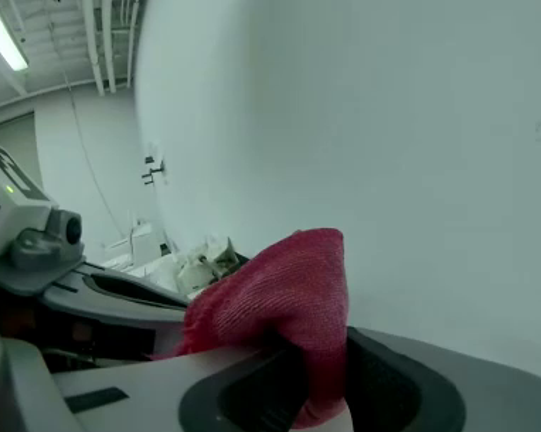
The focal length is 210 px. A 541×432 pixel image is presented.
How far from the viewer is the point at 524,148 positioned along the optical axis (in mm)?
73

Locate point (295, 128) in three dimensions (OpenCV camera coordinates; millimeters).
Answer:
(28, -111, 260)

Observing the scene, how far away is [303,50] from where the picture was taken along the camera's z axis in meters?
0.213

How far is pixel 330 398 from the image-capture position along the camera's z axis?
84mm

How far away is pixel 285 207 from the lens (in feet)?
1.076

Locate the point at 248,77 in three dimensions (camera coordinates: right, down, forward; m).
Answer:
(-0.044, -0.221, 0.320)

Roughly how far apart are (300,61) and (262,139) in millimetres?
132

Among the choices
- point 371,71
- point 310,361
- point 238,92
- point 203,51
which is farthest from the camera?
point 203,51

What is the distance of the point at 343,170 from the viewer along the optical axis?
21.5 centimetres

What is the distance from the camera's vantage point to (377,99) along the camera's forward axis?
160mm

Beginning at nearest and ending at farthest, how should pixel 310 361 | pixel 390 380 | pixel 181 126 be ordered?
1. pixel 390 380
2. pixel 310 361
3. pixel 181 126

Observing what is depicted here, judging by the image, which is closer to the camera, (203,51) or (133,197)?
(203,51)

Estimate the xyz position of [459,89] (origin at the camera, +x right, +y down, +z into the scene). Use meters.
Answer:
(0.127, -0.095, 0.101)

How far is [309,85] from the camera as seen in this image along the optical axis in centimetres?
22.1

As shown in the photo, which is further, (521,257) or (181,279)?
(181,279)

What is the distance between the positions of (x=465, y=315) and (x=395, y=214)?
0.119 meters

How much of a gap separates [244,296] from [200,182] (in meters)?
0.656

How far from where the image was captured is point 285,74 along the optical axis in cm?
24.8

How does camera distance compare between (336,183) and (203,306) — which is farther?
(336,183)

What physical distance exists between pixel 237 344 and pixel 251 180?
33.0cm

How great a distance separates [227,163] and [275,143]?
0.192 metres

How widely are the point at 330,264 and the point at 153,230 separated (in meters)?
2.028

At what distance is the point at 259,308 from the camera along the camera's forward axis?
3.30 inches
